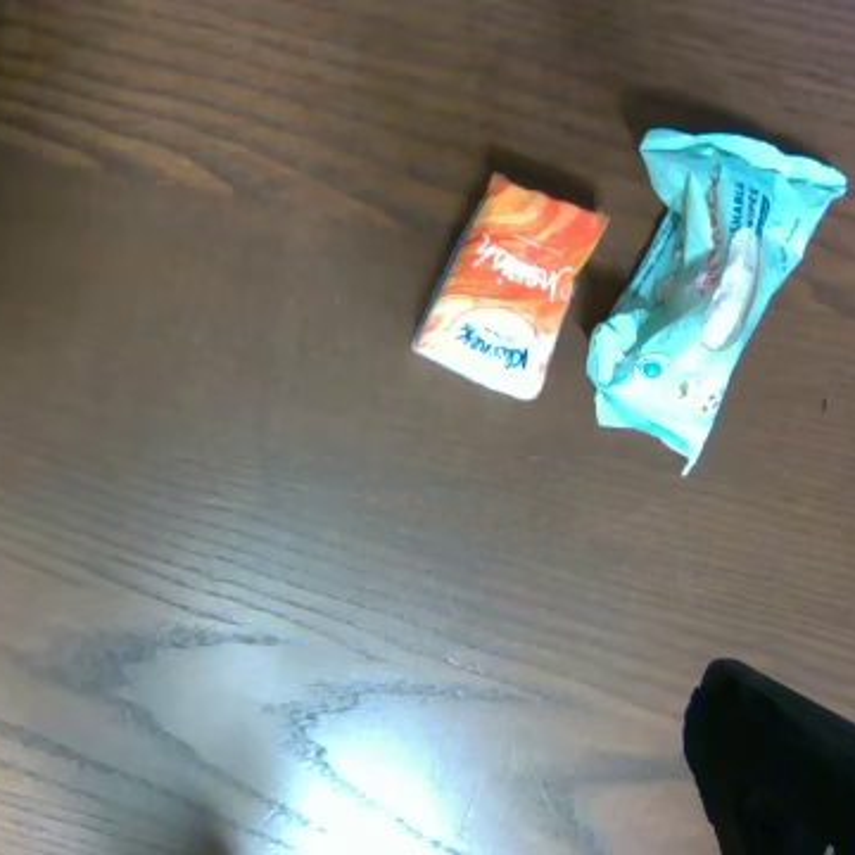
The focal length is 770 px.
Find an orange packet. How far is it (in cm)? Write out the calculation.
Position in the image: (490, 328)
Edges: (472, 379), (545, 195)
Size in the image = √((545 − 472)² + (379 − 195)²) = 198 px
Actual size ≈ 7.3 cm
Depth = focal length × actual size / size in the image = 770 × 7.3 / 198 = 28.4 cm
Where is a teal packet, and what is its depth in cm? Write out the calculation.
Position in the image: (749, 193)
Edges: (601, 424), (757, 142)
Size in the image = √((757 − 601)² + (424 − 142)²) = 322 px
Actual size ≈ 11.7 cm
Depth = focal length × actual size / size in the image = 770 × 11.7 / 322 = 28.0 cm
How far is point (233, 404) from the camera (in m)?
0.33
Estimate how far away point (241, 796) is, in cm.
33.5
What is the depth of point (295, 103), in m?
0.33
